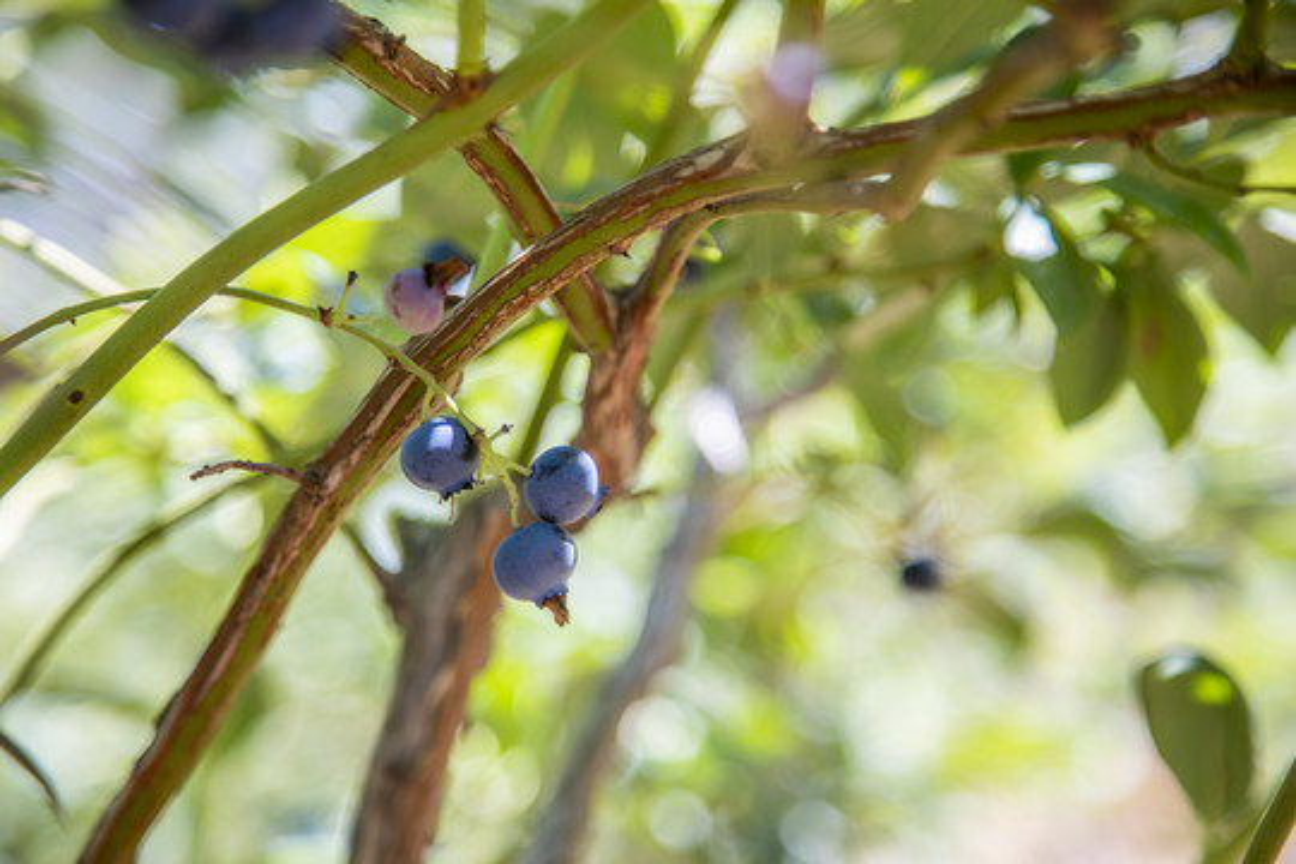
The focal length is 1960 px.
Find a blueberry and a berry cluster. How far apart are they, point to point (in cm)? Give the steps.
Blueberry: at (536, 567), depth ≈ 29.4 cm
Berry cluster: at (546, 538), depth ≈ 29.5 cm
Gap across the image ≈ 0.4 cm
Depth gap = 29.5 - 29.4 = 0.1 cm
Distance = sqrt(gap across the image^2 + depth gap^2) = sqrt(0.4^2 + 0.1^2) = 0.4 cm
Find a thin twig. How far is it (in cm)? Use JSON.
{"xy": [253, 469], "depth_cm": 27.9}
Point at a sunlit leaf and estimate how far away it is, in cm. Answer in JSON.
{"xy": [1162, 344], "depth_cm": 39.5}
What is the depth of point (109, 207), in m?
0.390
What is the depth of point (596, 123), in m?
0.437
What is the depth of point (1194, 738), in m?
0.356
